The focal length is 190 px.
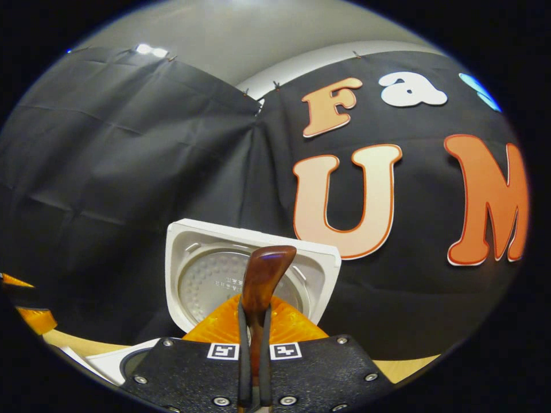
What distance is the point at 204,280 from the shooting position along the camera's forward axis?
22.5 centimetres

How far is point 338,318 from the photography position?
0.35 m

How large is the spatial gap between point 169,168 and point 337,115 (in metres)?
0.73

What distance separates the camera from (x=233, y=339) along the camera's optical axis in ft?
0.23

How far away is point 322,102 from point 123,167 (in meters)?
0.83

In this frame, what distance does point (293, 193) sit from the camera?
53.4cm

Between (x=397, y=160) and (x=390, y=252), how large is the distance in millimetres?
235

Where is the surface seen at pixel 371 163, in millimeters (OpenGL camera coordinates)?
(242, 120, -403)

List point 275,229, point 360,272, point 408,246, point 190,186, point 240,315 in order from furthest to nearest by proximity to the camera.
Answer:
point 190,186 > point 275,229 > point 360,272 > point 408,246 > point 240,315

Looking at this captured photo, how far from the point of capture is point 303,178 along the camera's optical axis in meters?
0.52

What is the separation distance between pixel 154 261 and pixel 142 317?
29.1 centimetres

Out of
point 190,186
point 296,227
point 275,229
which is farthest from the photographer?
point 190,186

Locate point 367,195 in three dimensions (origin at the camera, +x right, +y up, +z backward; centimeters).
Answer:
(22.0, 3.1, -40.1)

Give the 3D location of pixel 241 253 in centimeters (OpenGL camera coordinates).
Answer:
(-4.0, -6.5, -21.2)

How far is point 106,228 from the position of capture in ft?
1.51

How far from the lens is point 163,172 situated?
2.269 ft

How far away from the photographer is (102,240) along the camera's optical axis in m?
0.44

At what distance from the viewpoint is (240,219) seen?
0.75m

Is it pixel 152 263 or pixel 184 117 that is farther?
pixel 184 117

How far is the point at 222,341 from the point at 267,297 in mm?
43

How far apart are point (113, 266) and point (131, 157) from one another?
51.5 centimetres

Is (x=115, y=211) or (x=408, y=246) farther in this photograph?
(x=115, y=211)

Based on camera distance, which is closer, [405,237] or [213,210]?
[405,237]
